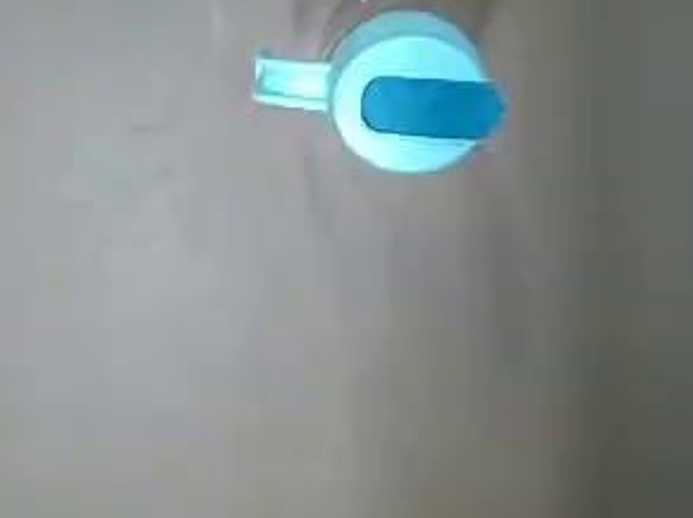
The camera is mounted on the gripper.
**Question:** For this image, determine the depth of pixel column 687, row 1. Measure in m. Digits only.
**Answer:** 0.542

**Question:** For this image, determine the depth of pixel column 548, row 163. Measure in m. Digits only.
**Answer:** 0.567

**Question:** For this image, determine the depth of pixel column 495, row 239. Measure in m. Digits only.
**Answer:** 0.581

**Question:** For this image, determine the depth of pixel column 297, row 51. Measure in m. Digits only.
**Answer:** 0.546

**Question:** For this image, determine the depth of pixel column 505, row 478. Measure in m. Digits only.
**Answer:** 0.629

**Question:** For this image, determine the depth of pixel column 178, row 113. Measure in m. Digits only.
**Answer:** 0.555

